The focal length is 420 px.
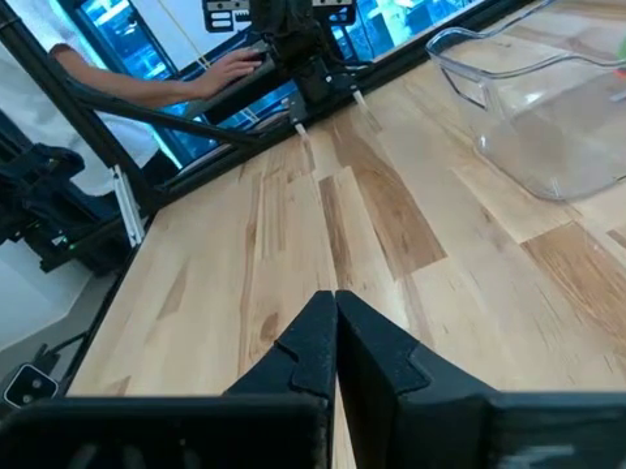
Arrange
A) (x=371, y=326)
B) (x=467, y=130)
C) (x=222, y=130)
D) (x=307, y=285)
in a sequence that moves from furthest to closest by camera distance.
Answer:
(x=222, y=130), (x=467, y=130), (x=307, y=285), (x=371, y=326)

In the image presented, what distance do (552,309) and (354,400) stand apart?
8.05 inches

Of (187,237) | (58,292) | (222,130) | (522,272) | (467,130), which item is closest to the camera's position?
(522,272)

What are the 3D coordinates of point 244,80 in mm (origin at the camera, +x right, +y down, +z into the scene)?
(-168, -377, 1025)

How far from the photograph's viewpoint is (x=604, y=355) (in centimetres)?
21.1

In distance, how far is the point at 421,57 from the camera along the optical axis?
69.3cm

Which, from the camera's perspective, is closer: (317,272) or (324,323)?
(324,323)

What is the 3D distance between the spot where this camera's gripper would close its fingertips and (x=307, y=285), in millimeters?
267

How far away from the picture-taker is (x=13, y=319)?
306.8 cm

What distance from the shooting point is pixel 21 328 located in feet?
10.20

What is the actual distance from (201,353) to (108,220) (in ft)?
1.79

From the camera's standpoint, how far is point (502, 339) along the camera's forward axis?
0.24m

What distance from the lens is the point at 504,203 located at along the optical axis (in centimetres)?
33.2

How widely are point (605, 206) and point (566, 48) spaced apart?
0.29 meters

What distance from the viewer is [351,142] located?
575mm

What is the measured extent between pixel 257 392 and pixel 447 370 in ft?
0.10

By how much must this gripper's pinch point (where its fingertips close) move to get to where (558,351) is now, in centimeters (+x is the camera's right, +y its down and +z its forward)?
(12.1, 4.2, 11.4)

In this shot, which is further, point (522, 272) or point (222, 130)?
point (222, 130)

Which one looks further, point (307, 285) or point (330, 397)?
point (307, 285)

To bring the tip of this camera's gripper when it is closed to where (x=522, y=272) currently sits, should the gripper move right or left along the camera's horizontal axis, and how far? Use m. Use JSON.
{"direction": "right", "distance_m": 0.127}

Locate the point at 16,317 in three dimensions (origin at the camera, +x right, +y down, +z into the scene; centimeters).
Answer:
(-222.5, 62.0, 305.7)

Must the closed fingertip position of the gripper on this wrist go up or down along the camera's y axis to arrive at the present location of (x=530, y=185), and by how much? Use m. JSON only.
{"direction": "up", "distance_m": 0.057}

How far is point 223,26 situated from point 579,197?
0.43 meters

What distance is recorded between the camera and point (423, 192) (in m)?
0.40

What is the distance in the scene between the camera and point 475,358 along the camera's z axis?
0.796ft

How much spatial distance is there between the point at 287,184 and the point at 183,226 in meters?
0.20

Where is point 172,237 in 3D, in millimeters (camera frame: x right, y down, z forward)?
(-214, 5, 637)
